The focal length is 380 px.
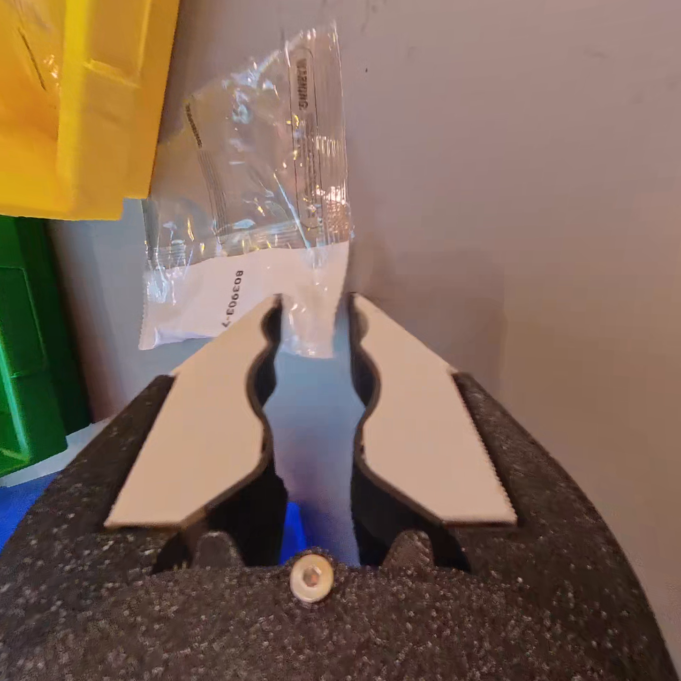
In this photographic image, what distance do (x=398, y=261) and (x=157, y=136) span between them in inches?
5.92

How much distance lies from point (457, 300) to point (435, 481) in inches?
3.21

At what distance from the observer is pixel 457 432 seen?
8.1 cm

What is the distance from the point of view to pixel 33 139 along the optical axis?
0.237 m

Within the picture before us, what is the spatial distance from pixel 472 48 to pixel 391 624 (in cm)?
15.1

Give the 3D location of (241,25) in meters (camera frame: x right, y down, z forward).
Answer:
(-0.043, -0.137, 0.162)

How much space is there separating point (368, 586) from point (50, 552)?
0.161 ft

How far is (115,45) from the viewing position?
0.491 ft

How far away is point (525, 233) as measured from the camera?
123 mm

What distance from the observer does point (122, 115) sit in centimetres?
16.6

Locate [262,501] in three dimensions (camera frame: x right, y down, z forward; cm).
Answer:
(-1.5, 3.0, 7.1)

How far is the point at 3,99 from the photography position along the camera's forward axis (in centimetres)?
27.8

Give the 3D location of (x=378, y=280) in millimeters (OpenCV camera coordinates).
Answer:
(15, -24, 151)

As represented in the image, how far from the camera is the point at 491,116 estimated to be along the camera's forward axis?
122 millimetres

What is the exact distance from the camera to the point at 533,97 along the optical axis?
11.5 centimetres

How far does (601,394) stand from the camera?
12.0 cm

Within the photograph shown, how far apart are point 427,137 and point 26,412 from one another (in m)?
0.301

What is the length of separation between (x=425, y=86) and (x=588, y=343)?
0.100 metres
